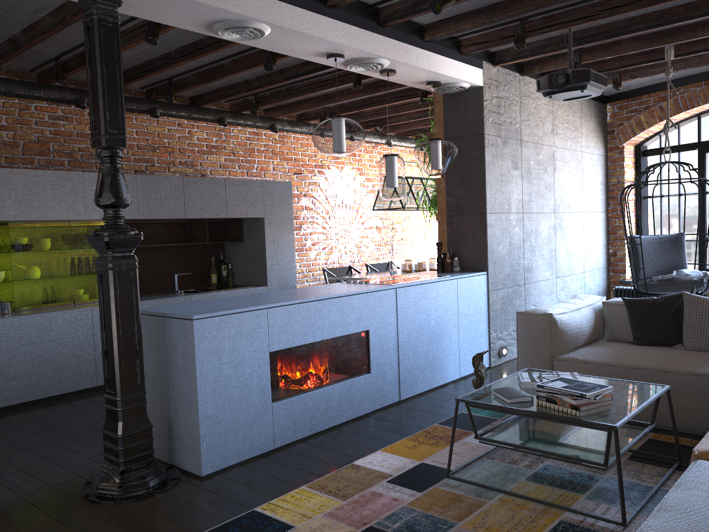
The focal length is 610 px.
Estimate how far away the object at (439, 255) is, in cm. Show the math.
Endpoints: (439, 241), (440, 272)
Actual size: about 27.2 cm
Apparent size = sqrt((440 - 439)^2 + (272 - 241)^2) = 31 px
Depth = focal length * actual size / apparent size = 610 * 27.2 / 31 = 535.2 cm
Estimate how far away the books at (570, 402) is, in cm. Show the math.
Endpoints: (538, 401), (613, 401)
Actual size: about 33.7 cm
Apparent size = 613 - 538 = 75 px
Depth = focal length * actual size / apparent size = 610 * 33.7 / 75 = 274.1 cm
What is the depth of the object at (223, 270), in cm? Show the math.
Endpoints: (223, 252), (222, 288)
Actual size: about 40.3 cm
Apparent size = sqrt((223 - 222)^2 + (288 - 252)^2) = 36 px
Depth = focal length * actual size / apparent size = 610 * 40.3 / 36 = 682.9 cm
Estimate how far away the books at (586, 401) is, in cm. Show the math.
Endpoints: (554, 397), (613, 395)
Actual size: about 26.4 cm
Apparent size = sqrt((613 - 554)^2 + (397 - 395)^2) = 59 px
Depth = focal length * actual size / apparent size = 610 * 26.4 / 59 = 272.9 cm
